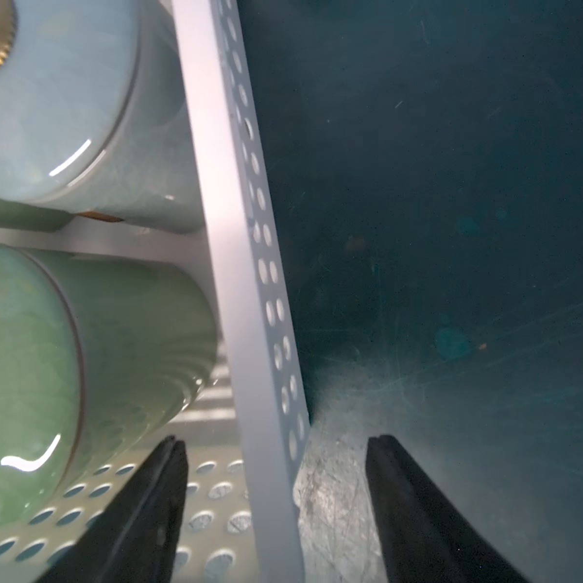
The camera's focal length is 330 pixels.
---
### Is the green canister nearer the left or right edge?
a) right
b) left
b)

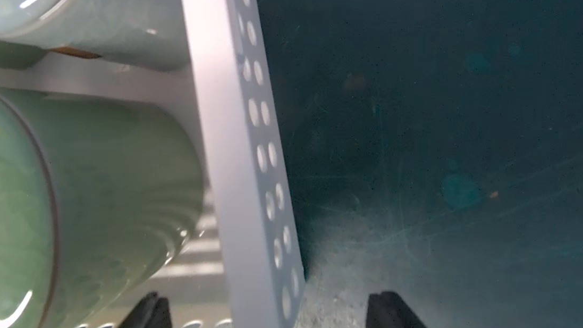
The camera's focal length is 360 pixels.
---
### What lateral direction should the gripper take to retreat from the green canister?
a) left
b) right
b)

